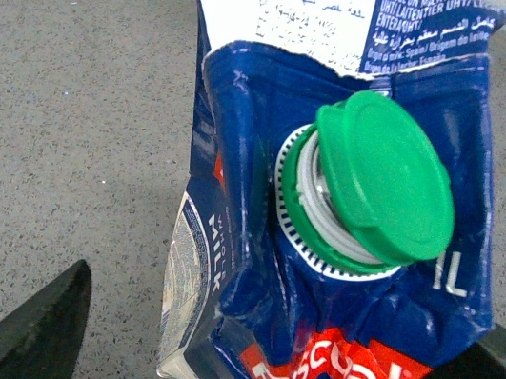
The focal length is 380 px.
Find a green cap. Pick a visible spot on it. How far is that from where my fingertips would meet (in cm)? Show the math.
Where the fingertips would meet: at (239, 275), depth ≈ 10.2 cm
Green cap: at (382, 187), depth ≈ 5.9 cm
Ahead = object depth − fingertip depth = 5.9 − 10.2 = -4.3 cm
Right of the fingertips ≈ 1.8 cm
Down from the fingertips ≈ -2.1 cm
Distance = √(ahead² + right² + down²) = √((-4.3)² + 1.8² + (-2.1)²) = 5.1 cm
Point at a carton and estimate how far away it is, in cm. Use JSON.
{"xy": [325, 259], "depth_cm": 6.6}
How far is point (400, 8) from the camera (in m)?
0.08
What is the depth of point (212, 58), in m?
0.07
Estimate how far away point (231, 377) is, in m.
0.10
